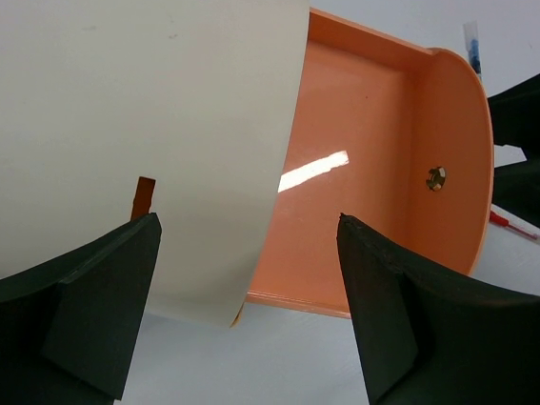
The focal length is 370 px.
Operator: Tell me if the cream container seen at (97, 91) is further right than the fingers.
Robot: no
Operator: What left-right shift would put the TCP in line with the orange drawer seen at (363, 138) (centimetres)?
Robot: 8.0 cm right
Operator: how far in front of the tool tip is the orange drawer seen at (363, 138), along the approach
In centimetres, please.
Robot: 10.9 cm
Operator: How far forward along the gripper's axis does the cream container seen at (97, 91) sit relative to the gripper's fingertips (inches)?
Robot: 1.9 in
